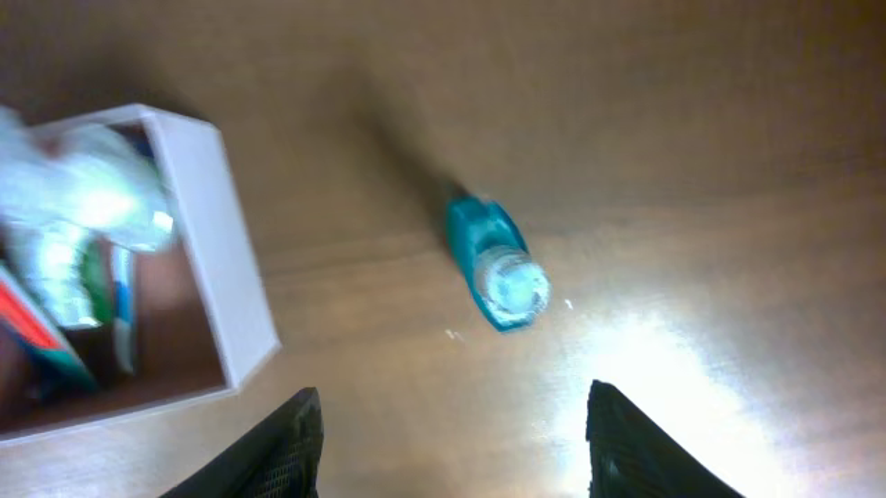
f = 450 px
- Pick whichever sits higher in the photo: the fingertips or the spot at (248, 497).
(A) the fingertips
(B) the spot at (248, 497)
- (A)
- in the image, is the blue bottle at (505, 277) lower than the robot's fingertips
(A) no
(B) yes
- (A)
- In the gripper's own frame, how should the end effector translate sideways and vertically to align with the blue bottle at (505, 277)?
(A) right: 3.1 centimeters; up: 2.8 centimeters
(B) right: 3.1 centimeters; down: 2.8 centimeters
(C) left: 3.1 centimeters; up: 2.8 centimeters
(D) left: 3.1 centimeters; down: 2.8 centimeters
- (B)
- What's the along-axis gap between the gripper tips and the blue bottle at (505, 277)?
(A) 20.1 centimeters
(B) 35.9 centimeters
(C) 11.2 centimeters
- (C)
